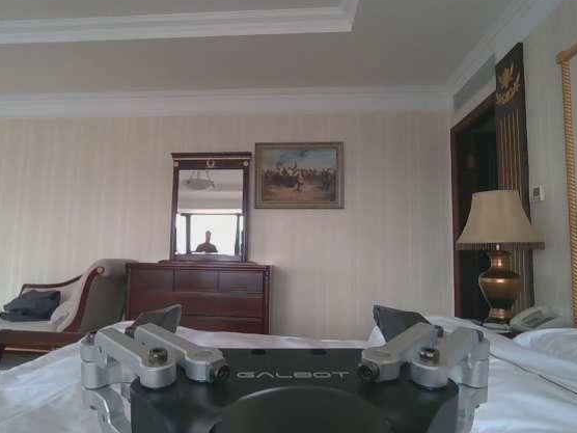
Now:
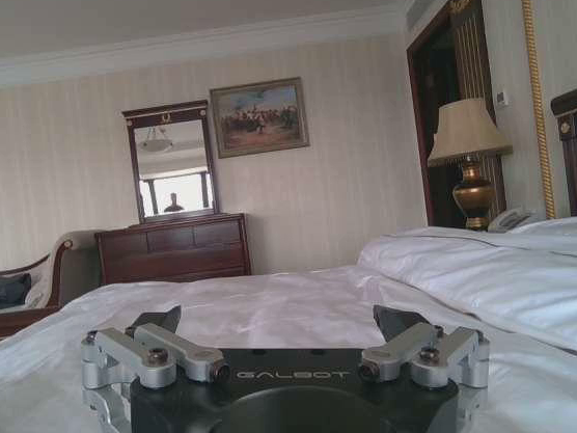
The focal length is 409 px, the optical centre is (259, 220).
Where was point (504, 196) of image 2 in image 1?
[533, 292]
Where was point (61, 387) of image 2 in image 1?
[67, 426]
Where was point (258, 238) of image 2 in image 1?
[281, 291]
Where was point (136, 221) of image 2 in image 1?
[167, 257]
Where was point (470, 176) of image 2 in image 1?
[498, 265]
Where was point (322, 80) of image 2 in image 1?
[364, 148]
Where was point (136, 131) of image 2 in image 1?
[181, 172]
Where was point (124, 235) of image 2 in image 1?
[153, 269]
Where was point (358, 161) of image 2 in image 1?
[390, 230]
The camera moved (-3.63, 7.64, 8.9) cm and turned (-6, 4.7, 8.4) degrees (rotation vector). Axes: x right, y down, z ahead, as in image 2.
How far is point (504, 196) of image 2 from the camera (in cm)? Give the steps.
Same point in image 1: (533, 292)
Lens distortion: small
Corrected for the turn = (533, 292) rotated by (6, -4.7, -8.4) degrees = (489, 210)
Shift in x = 489 - 504 = -15 px
Pixels from centre = 489 - 259 = 230 px
Depth = (focal length * move right - pixels from centre * move ahead) / shift = (409 * (-3.63) - 230 * 8.9) / (-15) = (-1484.67 - 2047) / (-15) = -3531.67 / (-15) = 235.4 cm
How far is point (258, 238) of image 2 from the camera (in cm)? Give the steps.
Same point in image 1: (281, 291)
Lens distortion: small
Corrected for the turn = (281, 291) rotated by (6, -4.7, -8.4) degrees = (254, 246)
Shift in y = 246 - 238 = 8 px, too small to triangulate
Depth by eye ~ 357.6 cm
